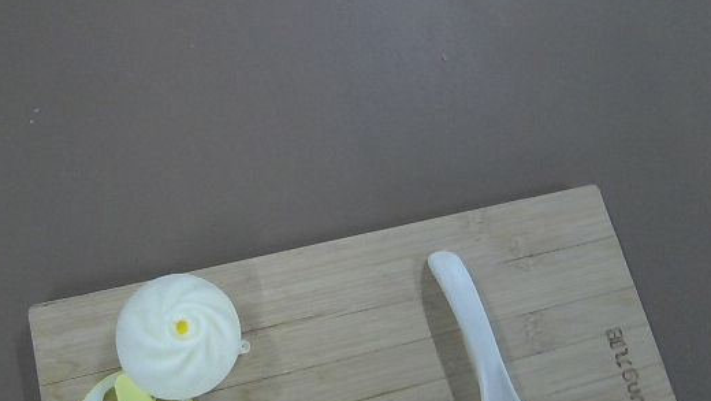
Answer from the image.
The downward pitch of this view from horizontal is 67°.
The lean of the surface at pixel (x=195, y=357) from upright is 66°.
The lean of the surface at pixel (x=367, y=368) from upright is 85°.
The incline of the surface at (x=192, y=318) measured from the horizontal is 14°.
